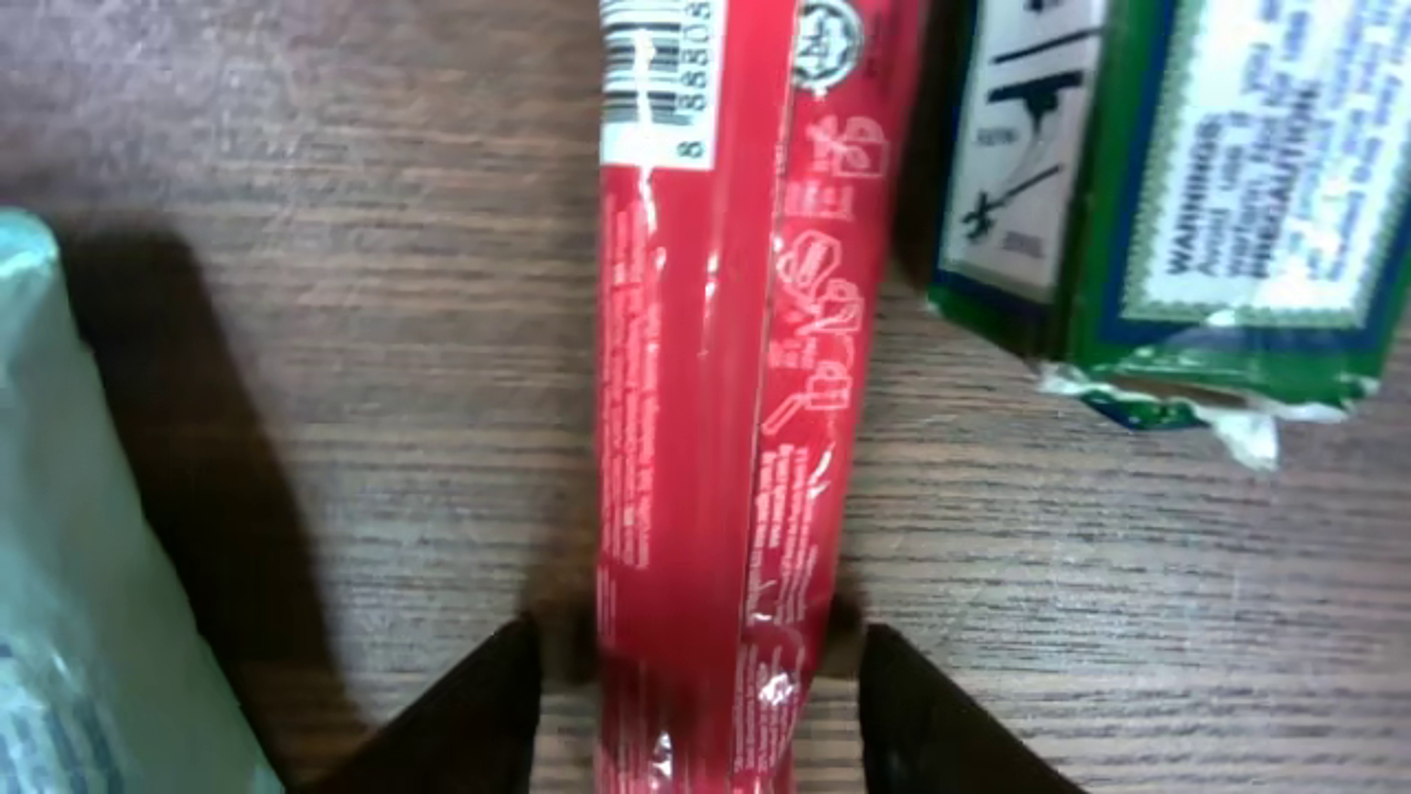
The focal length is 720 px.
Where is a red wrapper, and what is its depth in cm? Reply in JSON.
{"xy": [757, 100], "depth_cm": 6.4}
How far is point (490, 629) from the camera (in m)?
0.095
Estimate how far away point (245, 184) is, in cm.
7.7
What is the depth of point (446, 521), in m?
0.090
